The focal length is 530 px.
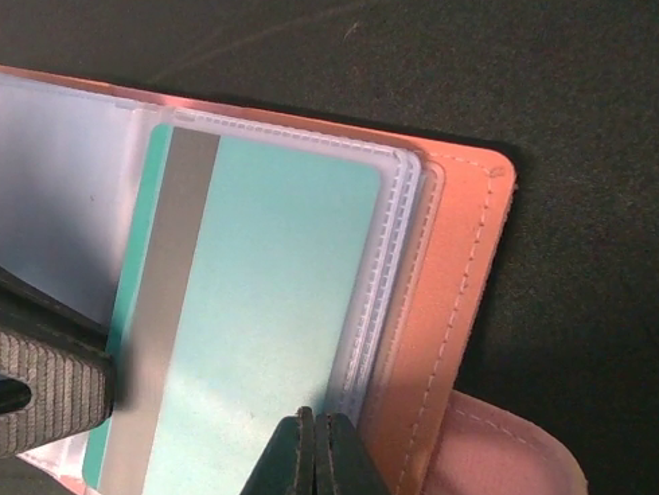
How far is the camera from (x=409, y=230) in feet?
0.31

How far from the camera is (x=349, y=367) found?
0.10 metres

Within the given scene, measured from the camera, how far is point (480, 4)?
9.7 centimetres

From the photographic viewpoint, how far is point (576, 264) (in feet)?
0.29

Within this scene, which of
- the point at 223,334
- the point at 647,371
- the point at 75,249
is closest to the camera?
the point at 647,371

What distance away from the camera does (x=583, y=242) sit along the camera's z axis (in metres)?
0.09

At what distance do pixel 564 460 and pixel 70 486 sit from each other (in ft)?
0.38

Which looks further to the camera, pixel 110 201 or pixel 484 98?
pixel 110 201

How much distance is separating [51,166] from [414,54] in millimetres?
93

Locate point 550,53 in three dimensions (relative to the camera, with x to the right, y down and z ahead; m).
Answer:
(0.037, -0.033, 0.091)

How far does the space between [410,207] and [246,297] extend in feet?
0.12

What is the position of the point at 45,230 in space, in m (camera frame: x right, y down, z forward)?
(-0.073, -0.004, 0.131)

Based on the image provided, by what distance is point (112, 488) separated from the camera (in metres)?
0.12

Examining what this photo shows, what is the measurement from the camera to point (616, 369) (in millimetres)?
83

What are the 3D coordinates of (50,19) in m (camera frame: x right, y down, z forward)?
(-0.085, -0.069, 0.156)

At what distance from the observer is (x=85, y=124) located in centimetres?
12.6

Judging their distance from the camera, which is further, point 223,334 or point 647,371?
point 223,334

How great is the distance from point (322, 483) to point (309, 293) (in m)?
0.04

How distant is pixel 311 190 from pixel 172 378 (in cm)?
5.0

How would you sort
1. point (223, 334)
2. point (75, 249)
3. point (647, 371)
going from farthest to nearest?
point (75, 249) > point (223, 334) > point (647, 371)

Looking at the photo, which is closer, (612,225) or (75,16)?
(612,225)

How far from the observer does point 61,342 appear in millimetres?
108

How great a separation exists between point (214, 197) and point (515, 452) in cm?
7.3
